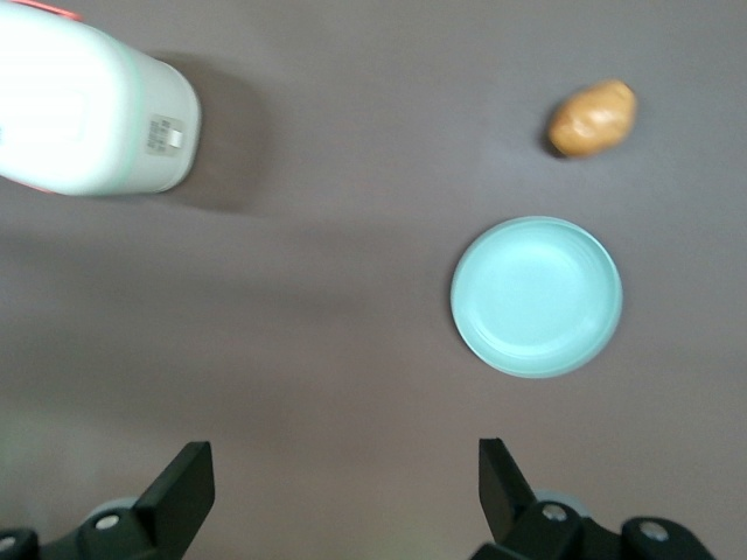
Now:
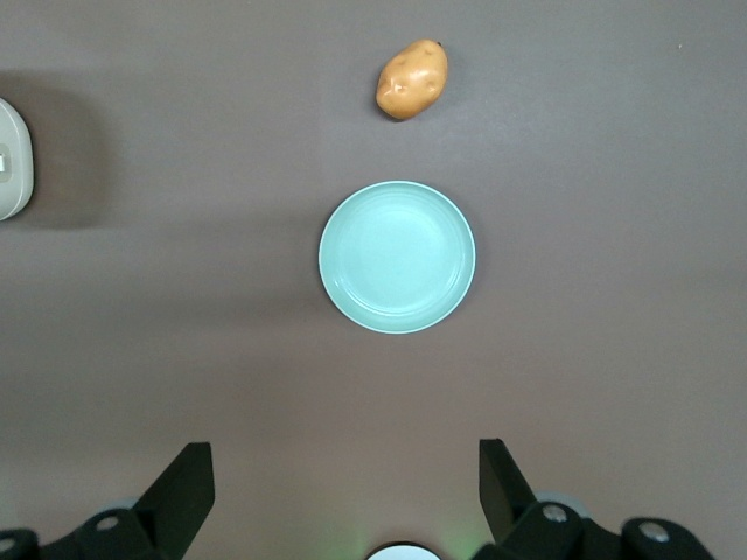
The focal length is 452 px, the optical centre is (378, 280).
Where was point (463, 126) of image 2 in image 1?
[631, 175]
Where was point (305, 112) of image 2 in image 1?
[469, 135]
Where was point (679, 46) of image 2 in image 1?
out of view
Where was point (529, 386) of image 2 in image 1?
[641, 457]
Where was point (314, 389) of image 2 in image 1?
[414, 412]
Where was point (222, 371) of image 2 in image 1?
[326, 376]
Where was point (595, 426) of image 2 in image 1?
[708, 517]
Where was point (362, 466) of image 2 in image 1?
[444, 501]
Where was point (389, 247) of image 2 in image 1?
[526, 285]
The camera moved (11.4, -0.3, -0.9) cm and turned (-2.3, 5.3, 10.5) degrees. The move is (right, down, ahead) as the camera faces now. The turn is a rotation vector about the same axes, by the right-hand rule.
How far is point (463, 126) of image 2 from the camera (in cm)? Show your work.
In image 1: (631, 175)
Lens distortion: small
With the camera's turn undone = (631, 175) rotated by (2.3, -5.3, -10.5) degrees = (558, 121)
Parallax in x = 558 - 463 = 95 px
Pixels from centre = 558 - 378 = 180 px
Depth = (focal length * move right - pixels from centre * move ahead) / parallax = (452 * 11.4 - 180 * (-0.9)) / 95 = (5152.8 - (-162)) / 95 = 5314.8 / 95 = 55.9 cm
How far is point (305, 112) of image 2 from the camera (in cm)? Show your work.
In image 1: (469, 135)
Lens distortion: small
With the camera's turn undone = (469, 135) rotated by (2.3, -5.3, -10.5) degrees = (398, 106)
Parallax in x = 398 - 305 = 93 px
Pixels from centre = 398 - 378 = 20 px
Depth = (focal length * move right - pixels from centre * move ahead) / parallax = (452 * 11.4 - 20 * (-0.9)) / 93 = (5152.8 - (-18)) / 93 = 5170.8 / 93 = 55.6 cm
